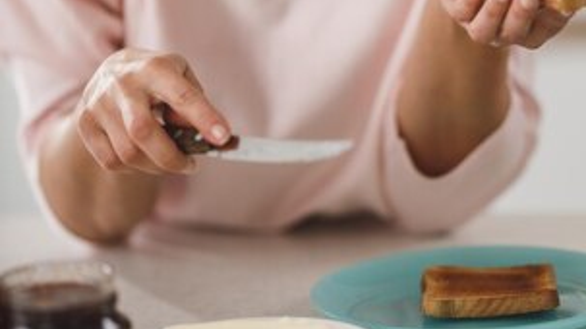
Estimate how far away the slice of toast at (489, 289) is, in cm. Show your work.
Opposite edges: (420, 293), (557, 290)
Real span ~ 8.4 cm
Span in pixels = sqrt((557 - 420)**2 + (293 - 290)**2) = 137 px
Focal length ~ 2680 px
Depth = focal length * real span / span in pixels = 2680 * 8.4 / 137 = 164.3 cm
